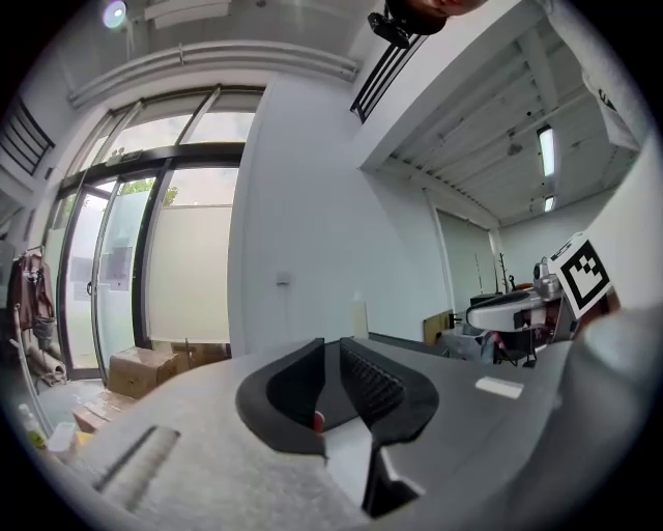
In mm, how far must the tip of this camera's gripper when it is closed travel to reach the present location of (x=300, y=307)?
981

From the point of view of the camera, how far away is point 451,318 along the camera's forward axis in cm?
154.0

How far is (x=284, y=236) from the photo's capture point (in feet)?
3.55

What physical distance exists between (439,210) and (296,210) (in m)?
2.38

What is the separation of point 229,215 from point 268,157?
2.050 feet

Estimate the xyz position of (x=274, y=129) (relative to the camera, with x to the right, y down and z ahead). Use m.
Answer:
(-0.575, -1.365, 1.217)

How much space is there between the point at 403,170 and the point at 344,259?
146.8cm

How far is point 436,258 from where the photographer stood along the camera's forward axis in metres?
1.71

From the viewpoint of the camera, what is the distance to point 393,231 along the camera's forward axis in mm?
1487

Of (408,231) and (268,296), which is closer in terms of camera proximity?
(268,296)

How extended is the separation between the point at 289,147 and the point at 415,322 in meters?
2.09

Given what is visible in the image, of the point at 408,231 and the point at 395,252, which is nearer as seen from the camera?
the point at 395,252

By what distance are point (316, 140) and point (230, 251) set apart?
1.39m

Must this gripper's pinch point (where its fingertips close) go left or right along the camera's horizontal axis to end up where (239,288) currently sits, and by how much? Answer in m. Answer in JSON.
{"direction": "left", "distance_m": 0.587}

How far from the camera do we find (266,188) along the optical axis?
3.590 ft

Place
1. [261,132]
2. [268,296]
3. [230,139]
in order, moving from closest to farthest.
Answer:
[268,296] < [261,132] < [230,139]

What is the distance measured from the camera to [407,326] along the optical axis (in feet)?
4.43

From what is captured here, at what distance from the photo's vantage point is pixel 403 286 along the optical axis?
1411 millimetres

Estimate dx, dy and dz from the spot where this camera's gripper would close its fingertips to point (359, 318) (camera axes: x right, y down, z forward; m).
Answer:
(0.132, 0.211, 0.626)

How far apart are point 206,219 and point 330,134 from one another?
5.173 ft

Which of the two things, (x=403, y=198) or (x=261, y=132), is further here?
(x=403, y=198)

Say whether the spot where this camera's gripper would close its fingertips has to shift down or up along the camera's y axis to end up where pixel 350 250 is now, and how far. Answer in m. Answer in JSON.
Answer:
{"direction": "up", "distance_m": 0.174}

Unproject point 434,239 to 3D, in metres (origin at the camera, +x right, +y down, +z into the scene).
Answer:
(1.317, -0.335, 1.769)

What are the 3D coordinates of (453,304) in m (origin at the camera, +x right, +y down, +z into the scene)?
(1.548, 0.499, 1.660)

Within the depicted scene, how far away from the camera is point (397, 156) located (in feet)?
5.33

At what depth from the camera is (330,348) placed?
26.65 inches

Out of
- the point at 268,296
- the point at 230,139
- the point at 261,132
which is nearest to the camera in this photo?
the point at 268,296
